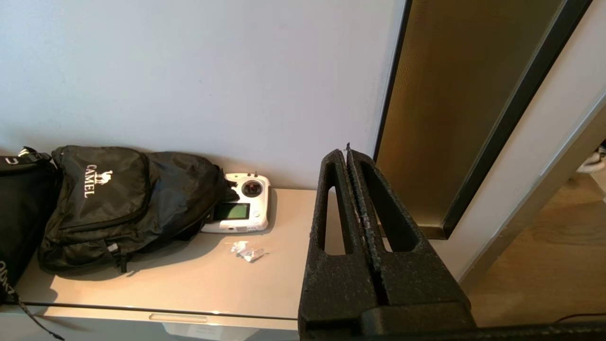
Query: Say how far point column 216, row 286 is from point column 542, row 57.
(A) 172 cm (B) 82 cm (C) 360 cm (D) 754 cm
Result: (B)
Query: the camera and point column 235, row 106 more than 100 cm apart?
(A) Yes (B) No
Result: (B)
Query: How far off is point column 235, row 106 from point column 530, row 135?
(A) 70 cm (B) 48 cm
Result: (A)
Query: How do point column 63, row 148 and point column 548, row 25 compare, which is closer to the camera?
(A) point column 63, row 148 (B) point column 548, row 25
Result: (B)
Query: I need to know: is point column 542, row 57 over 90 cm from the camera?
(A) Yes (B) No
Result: (B)
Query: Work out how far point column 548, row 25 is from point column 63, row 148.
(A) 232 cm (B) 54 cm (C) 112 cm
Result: (C)
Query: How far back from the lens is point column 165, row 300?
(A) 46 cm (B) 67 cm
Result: (B)
